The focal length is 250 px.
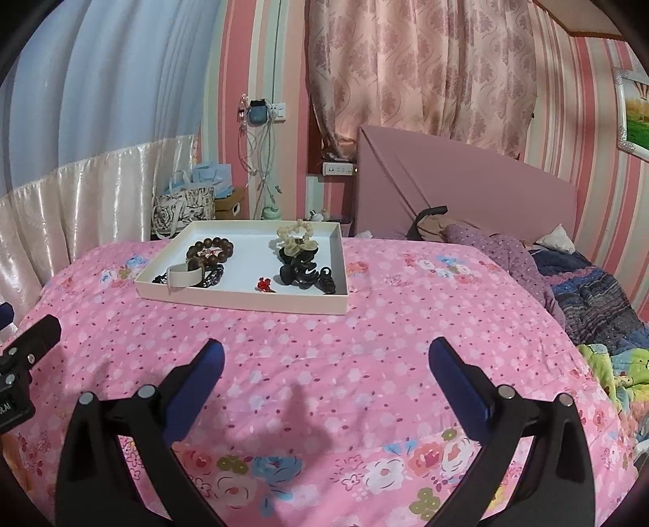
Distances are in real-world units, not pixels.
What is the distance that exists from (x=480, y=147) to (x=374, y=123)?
2.132 feet

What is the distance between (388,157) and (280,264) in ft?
2.922

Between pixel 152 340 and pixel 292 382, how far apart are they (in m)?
0.193

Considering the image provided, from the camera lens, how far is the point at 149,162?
22.21 inches

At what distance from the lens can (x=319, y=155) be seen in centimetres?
113.3

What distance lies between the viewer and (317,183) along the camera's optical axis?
1205 millimetres

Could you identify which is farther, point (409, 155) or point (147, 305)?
point (409, 155)

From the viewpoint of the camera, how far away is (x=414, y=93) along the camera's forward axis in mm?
954

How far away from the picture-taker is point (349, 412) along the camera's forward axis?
209 millimetres

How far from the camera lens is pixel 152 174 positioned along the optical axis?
0.596 m

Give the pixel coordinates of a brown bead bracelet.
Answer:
[210,248]

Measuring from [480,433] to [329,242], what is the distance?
1.554 ft

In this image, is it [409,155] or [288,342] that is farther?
[409,155]

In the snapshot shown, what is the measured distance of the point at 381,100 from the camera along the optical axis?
100.6 cm

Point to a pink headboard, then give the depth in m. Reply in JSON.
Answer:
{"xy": [467, 191], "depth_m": 1.154}

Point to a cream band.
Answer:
(185, 278)

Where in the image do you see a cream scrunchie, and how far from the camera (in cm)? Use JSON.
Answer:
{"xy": [298, 239], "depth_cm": 44.7}

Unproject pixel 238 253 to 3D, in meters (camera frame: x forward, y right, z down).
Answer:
(0.458, -0.165, -0.024)

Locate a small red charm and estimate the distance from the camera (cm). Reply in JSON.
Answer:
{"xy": [265, 285], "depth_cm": 36.7}

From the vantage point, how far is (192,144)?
3.307ft

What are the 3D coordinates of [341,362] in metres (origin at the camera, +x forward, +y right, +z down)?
(0.263, 0.019, 0.106)

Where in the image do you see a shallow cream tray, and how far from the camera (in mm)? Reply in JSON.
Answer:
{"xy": [243, 301], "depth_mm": 321}

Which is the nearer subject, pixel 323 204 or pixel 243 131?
pixel 243 131
